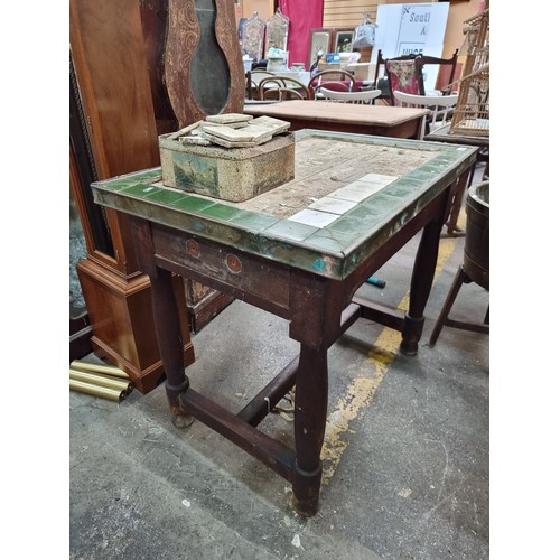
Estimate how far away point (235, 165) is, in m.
0.806
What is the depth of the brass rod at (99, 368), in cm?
149.3
